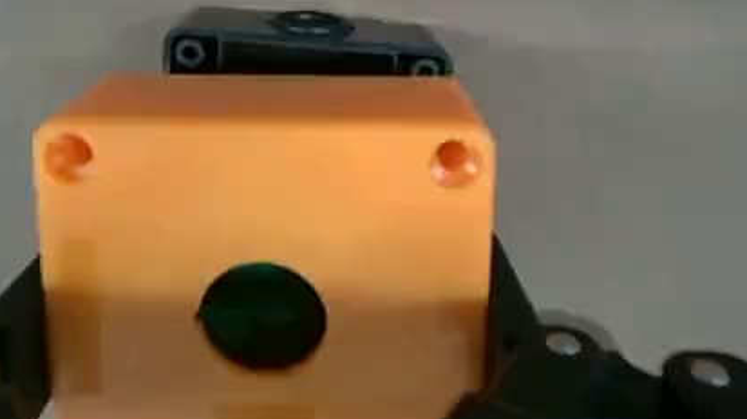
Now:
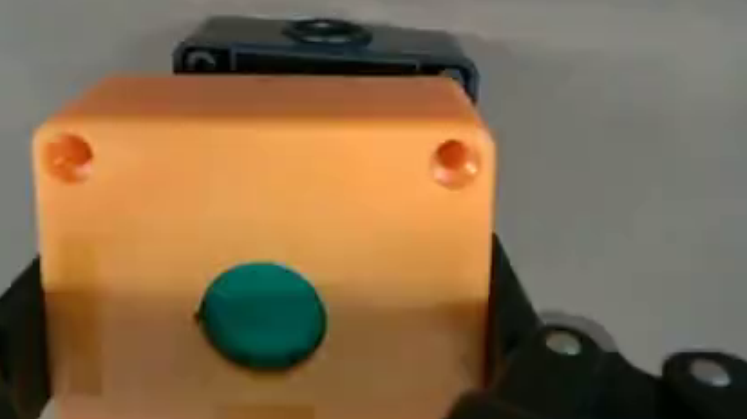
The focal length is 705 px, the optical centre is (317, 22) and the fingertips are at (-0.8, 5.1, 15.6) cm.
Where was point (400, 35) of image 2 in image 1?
[381, 27]
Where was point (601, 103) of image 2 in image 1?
[577, 97]
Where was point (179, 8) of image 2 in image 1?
out of view
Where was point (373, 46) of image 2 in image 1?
[355, 37]
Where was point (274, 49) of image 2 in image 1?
[259, 38]
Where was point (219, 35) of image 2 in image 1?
[206, 24]
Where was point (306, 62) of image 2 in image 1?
[291, 51]
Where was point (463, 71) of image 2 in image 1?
[439, 62]
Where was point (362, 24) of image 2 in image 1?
[345, 16]
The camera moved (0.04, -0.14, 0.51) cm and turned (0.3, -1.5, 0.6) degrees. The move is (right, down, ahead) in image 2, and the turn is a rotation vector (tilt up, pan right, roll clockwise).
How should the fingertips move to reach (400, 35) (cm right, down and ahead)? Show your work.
Same point in image 1: (381, 27)
Lens distortion: small
Corrected for the turn = (381, 27) rotated by (-0.3, 1.5, -0.6) degrees = (400, 30)
Parallax in y = 30 − 35 = -5 px, too small to triangulate
Depth by eye ≈ 18.1 cm
Right of the camera = (x − centre x) × depth / focal length = (400 − 317) × 18.1 / 705 = 2.1 cm
Down from the camera = (y − centre y) × depth / focal length = (35 − 22) × 18.1 / 705 = 0.3 cm
From the fingertips = (right, down, depth) − fingertips = (2.1, 0.3, 18.1) − (-0.8, 5.1, 15.6) = (2.9, -4.8, 2.5) cm
Is that point where the fingertips would close? no
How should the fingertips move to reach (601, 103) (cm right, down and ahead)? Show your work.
Same point in image 1: (577, 97)
Lens distortion: small
Corrected for the turn = (577, 97) rotated by (-0.3, 1.5, -0.6) degrees = (599, 99)
Parallax in y = 99 − 103 = -4 px, too small to triangulate
Depth by eye ≈ 19.0 cm
Right of the camera = (x − centre x) × depth / focal length = (601 − 317) × 19.0 / 705 = 7.7 cm
Down from the camera = (y − centre y) × depth / focal length = (103 − 22) × 19.0 / 705 = 2.2 cm
From the fingertips = (right, down, depth) − fingertips = (7.7, 2.2, 19.0) − (-0.8, 5.1, 15.6) = (8.5, -2.9, 3.4) cm
Is that point where the fingertips would close? no
